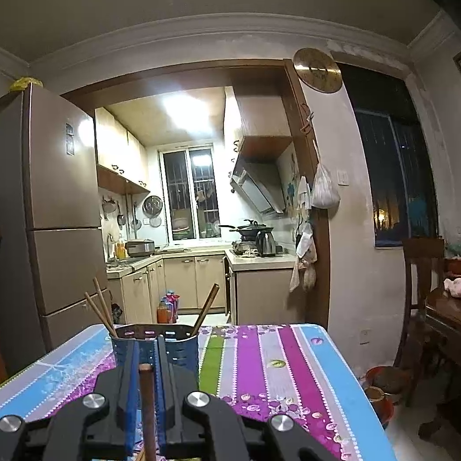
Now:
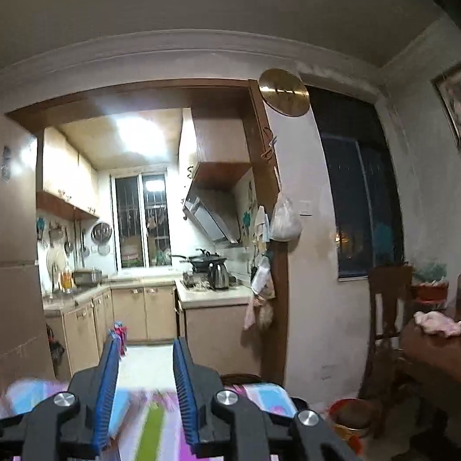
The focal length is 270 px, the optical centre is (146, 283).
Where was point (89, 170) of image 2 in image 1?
[138, 147]
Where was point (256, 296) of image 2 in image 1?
[300, 260]
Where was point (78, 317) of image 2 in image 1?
[135, 280]
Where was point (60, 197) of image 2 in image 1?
[114, 171]
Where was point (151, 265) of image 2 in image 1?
[201, 236]
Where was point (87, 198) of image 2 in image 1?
[138, 172]
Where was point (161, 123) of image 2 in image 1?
[205, 101]
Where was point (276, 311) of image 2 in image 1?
[318, 274]
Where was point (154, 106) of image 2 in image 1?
[197, 85]
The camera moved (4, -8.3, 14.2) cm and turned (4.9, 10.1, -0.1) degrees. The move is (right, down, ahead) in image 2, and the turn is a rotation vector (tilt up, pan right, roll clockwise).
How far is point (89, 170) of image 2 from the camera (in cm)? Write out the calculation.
In image 1: (138, 147)
Lens distortion: too large to triangulate
Depth by eye ≈ 309.7 cm
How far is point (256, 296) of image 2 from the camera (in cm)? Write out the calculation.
In image 1: (300, 260)
Lens distortion: too large to triangulate
Depth by eye ≈ 146.1 cm
